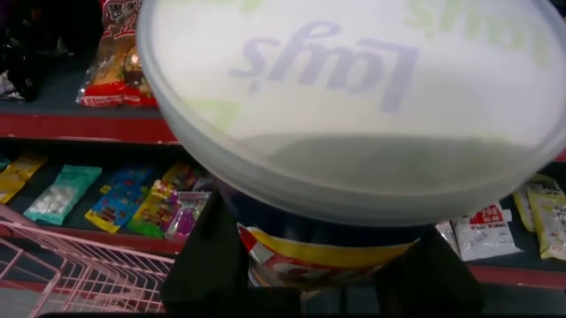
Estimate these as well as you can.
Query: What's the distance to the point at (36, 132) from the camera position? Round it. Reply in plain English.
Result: I'd estimate 19 inches.
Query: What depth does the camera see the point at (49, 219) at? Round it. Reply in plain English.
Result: Estimated at 31 inches.
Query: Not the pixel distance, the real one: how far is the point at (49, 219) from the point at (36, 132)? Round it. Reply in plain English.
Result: I get 16 inches.
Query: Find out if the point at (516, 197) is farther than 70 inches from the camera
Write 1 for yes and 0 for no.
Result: 0
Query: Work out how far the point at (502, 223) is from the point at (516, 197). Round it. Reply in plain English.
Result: It comes to 5 inches.
